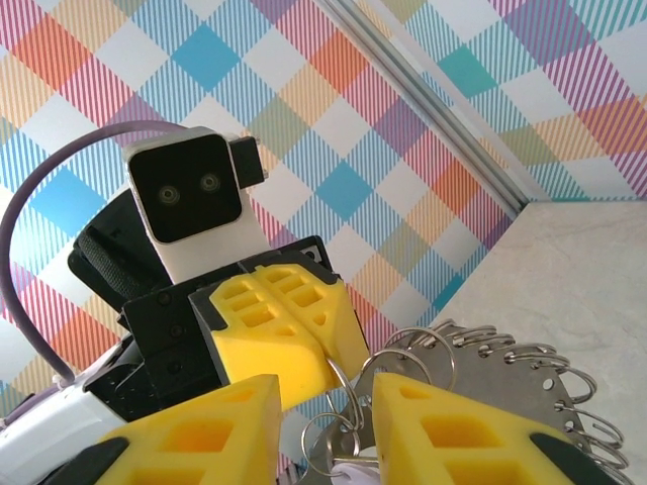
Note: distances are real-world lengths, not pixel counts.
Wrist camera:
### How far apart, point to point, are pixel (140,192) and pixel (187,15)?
Approximately 67.7 cm.

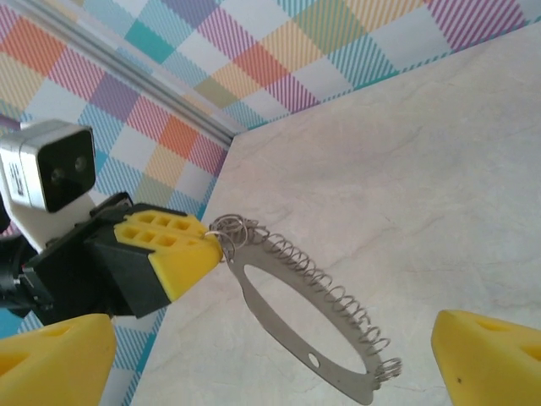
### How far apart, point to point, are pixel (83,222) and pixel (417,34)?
Approximately 50.3 cm.

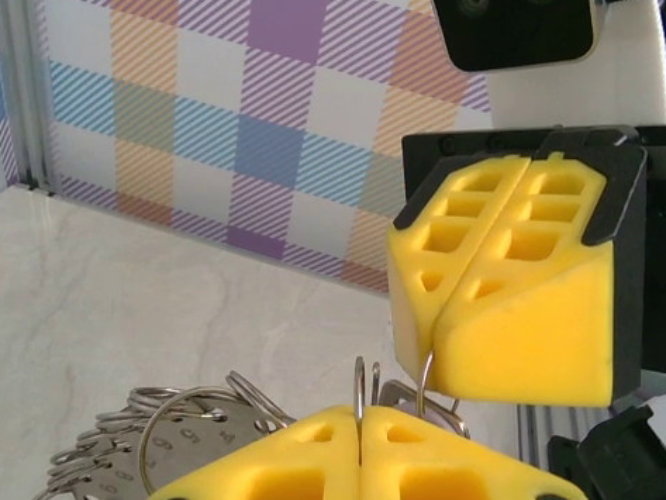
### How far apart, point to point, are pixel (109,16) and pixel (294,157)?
Approximately 28.4 cm.

